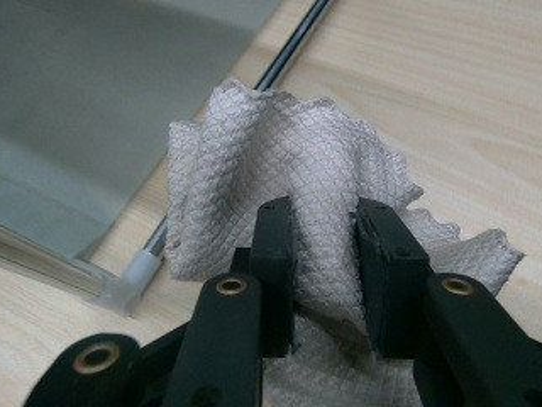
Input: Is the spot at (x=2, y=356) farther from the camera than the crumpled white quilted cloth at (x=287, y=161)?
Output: yes
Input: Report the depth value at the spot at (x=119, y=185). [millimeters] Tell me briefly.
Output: In camera coordinates, the spot at (x=119, y=185) has a depth of 195 mm.
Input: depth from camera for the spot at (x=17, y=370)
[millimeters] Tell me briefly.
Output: Looking through the camera, the spot at (x=17, y=370) is about 158 mm away.
